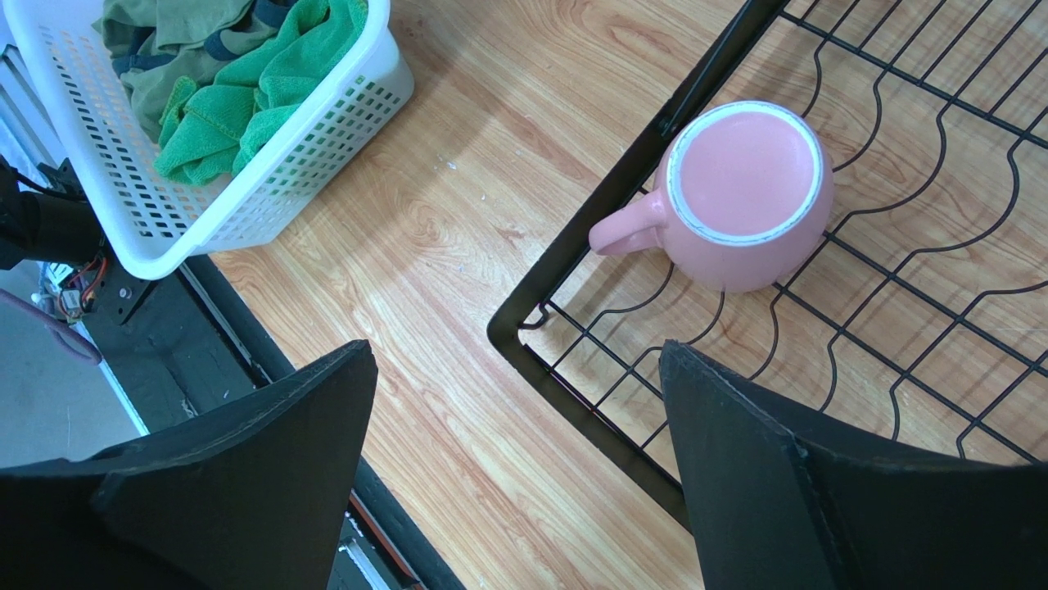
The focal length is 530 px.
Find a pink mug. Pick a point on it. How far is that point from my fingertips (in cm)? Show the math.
Where the fingertips would meet: at (515, 354), depth ≈ 14.9 cm
Pink mug: at (744, 197), depth ≈ 20.5 cm
Ahead = object depth − fingertip depth = 20.5 − 14.9 = 5.6 cm
Right of the fingertips ≈ 8.9 cm
Down from the fingertips ≈ -5.4 cm
Straight-line distance = √(ahead² + right² + down²) = √(5.6² + 8.9² + (-5.4)²) = 11.8 cm
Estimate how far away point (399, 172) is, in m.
0.415
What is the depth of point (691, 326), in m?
0.327
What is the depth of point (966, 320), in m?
0.272
